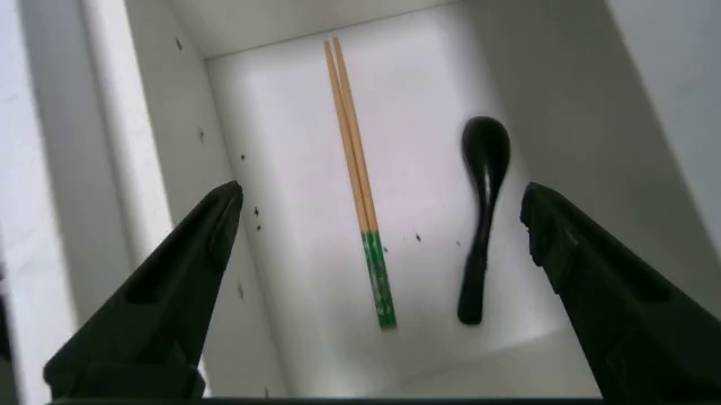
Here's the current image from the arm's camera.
[request] How far is the spot at pixel <261, 149> located from the spot at pixel <437, 259>? I need it in cm. Answer in a sentence.
[reply] The segment joining the spot at pixel <261, 149> and the spot at pixel <437, 259> has a length of 16.2cm.
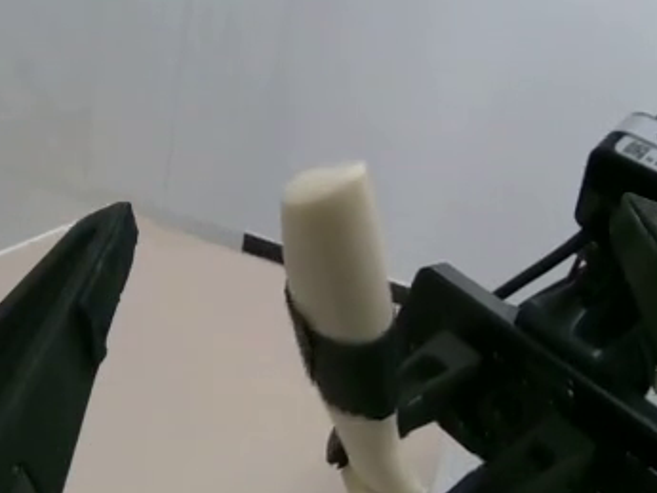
[request] How far is the spot at pixel <547, 455> located from the spot at pixel <532, 335>? I need it in cm. Answer in a sentence.
[reply] The segment joining the spot at pixel <547, 455> and the spot at pixel <532, 335> has a length of 4.2cm.
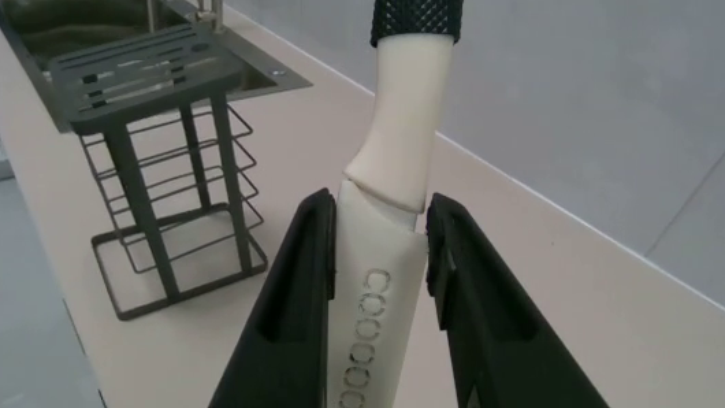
[request] How far is the spot at pixel <251, 269> located from the spot at pixel <58, 123>? I need it in cm. Answer in a sentence.
[reply] The segment joining the spot at pixel <251, 269> and the spot at pixel <58, 123> has a length of 40.8cm.
